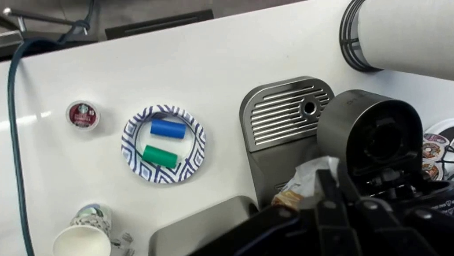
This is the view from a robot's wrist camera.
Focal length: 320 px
- width across the patterned bowl seen at (162, 142): 148 mm
- the metal box seen at (199, 234) z distance from camera: 628 mm
- the grey packet seen at (309, 175) ↔ the patterned bowl seen at (162, 142) distance: 514 mm
- greater camera distance (the paper cup seen at (82, 247), the grey packet seen at (309, 175)): the paper cup
